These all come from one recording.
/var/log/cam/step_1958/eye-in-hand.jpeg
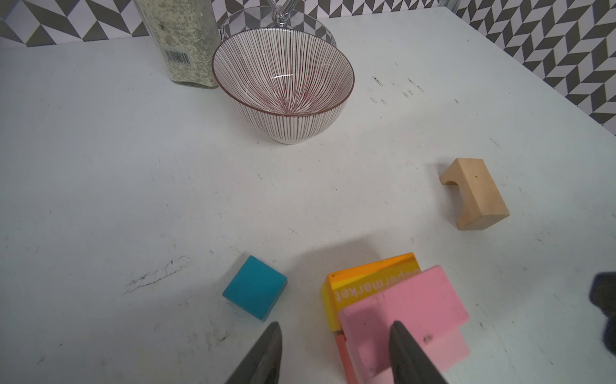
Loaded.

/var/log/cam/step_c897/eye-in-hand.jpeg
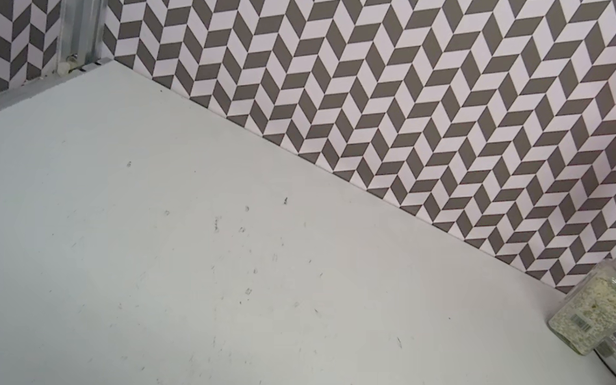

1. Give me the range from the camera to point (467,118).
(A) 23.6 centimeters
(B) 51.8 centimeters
(B)
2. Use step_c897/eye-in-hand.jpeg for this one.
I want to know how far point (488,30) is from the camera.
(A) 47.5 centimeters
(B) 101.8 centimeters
(A)
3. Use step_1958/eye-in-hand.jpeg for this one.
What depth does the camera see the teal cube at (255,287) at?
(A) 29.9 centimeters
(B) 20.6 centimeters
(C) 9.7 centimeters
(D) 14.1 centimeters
(D)
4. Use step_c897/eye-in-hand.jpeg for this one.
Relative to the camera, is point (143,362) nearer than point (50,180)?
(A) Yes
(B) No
(A)
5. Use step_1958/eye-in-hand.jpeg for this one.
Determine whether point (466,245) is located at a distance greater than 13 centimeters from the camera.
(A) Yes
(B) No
(A)
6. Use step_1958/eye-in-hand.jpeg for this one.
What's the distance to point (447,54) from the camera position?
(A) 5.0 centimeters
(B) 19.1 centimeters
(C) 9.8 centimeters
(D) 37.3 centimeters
(D)
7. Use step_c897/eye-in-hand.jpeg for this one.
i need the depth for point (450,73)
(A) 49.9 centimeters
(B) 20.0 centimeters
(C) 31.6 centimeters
(A)
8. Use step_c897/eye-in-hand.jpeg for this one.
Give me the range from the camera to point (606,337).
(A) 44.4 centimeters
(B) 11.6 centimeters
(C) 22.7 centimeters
(A)
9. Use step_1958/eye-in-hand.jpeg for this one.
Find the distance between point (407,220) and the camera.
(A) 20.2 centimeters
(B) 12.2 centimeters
(A)
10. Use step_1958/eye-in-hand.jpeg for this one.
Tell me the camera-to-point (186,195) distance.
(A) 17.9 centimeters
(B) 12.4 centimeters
(A)
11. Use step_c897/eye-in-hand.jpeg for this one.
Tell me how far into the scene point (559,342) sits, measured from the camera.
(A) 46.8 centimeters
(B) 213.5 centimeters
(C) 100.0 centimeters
(A)
